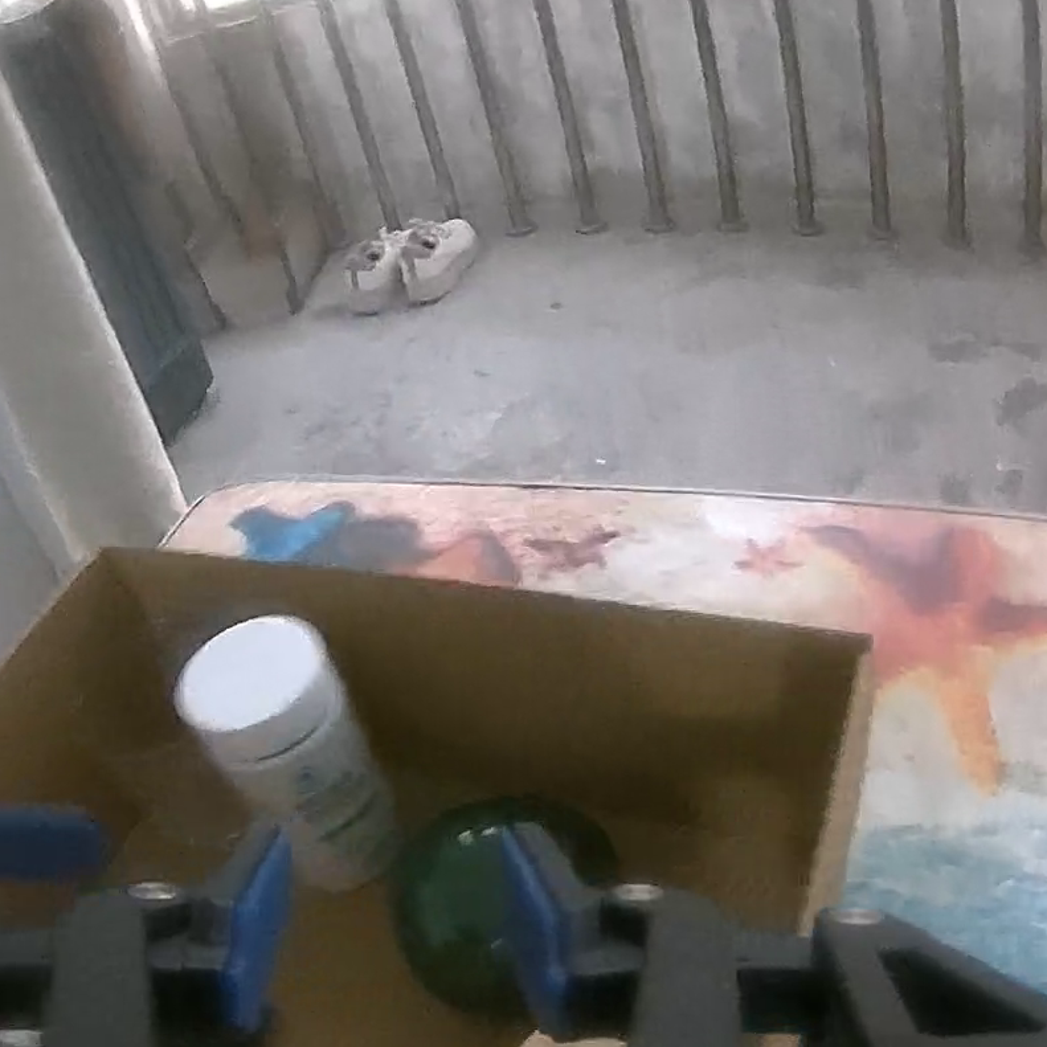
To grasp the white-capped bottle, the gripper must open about 1.9 inches.
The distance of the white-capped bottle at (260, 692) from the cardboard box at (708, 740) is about 6.1 inches.
